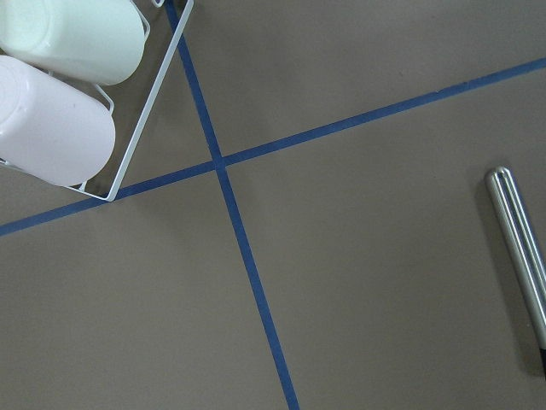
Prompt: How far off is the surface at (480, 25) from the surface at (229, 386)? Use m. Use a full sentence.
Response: In the real scene, the surface at (229, 386) and the surface at (480, 25) are separated by 0.442 m, point to point.

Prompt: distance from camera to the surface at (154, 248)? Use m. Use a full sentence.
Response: The surface at (154, 248) has a depth from the camera of 0.385 m.

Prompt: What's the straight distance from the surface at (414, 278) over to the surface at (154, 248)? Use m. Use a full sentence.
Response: The direct distance between the surface at (414, 278) and the surface at (154, 248) works out to 0.253 m.

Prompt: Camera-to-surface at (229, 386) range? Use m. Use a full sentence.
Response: Seen from the camera, the surface at (229, 386) lies at a depth of 0.373 m.

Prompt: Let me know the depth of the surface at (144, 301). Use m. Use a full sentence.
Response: The photo places the surface at (144, 301) at a depth of 0.380 m.

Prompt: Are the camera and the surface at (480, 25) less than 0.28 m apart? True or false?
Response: False.

